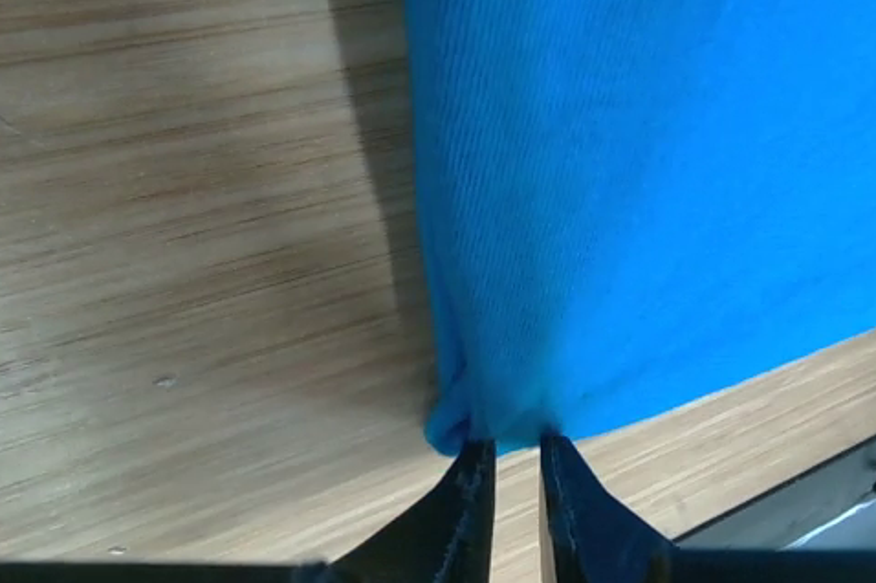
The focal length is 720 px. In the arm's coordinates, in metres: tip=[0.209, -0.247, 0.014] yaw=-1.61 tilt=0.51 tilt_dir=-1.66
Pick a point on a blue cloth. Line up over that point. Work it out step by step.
Blue cloth: pixel (722, 138)
Going straight down, the gripper lands at: (504, 417)
Gap right in the image ≈ 0.030 m
Gap up in the image ≈ 0.068 m
Image right, in the arm's axes = (cos(yaw), sin(yaw)) = (cos(-1.61), sin(-1.61)) = (-0.039, -0.999)
Image up, in the arm's axes = (-sin(yaw), cos(yaw)) = (0.999, -0.039)
Move = gap right × image right + gap up × image up = 0.030 × (-0.039, -0.999) + 0.068 × (0.999, -0.039) = (0.067, -0.033) m
Target = tip + move = (0.209, -0.247) + (0.067, -0.033) = (0.276, -0.280) m
Length of the move = √(0.067² + (-0.033)²) = 0.075 m
Lined up already (within 0.02 m)? 0.075 ≥ 0.02, so no
